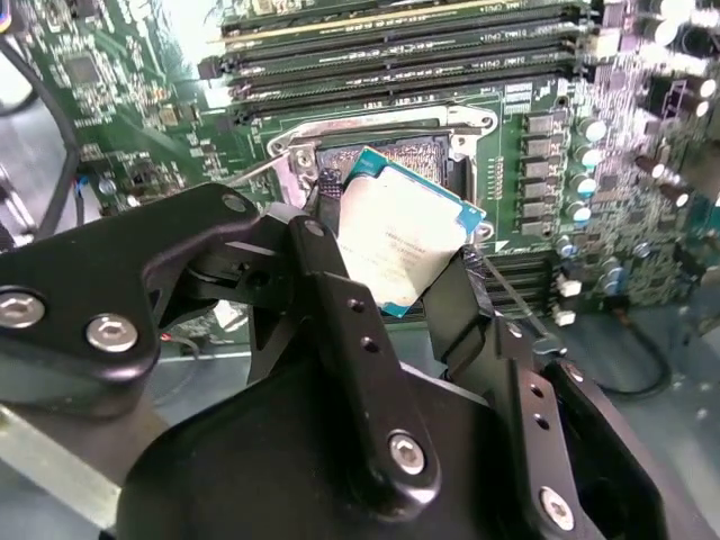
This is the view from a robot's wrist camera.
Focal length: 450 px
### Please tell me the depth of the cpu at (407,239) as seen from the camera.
Approx. 146mm.

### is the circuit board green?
Yes, it's green.

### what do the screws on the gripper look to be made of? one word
Metal

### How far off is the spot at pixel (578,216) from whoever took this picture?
Approx. 212mm.

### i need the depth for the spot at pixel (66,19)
Approx. 176mm.

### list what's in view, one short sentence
A black gripper, a CPU, a motherboard with an open socket and memory slots, and some black cables.

